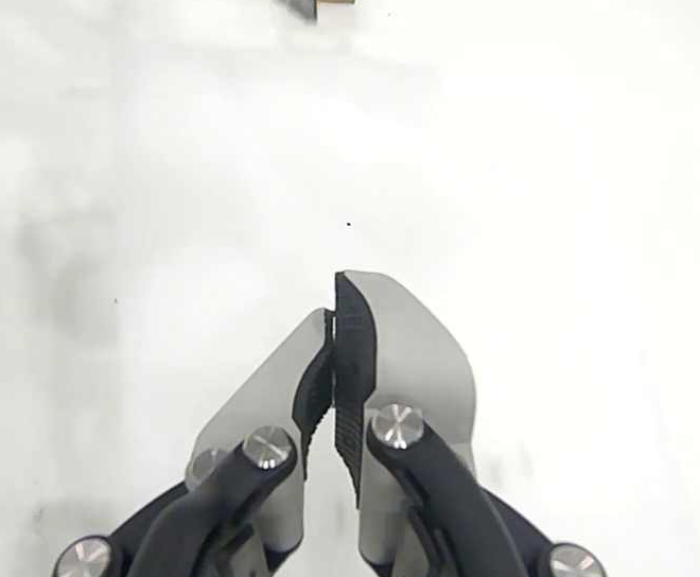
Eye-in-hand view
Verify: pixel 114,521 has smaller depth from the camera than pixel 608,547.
yes
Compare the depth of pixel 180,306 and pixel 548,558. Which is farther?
pixel 180,306
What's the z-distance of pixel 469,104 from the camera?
~25.7 centimeters
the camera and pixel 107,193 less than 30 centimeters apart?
yes
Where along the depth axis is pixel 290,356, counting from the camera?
~10.6 centimeters
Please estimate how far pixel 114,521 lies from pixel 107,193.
~12.8 centimeters
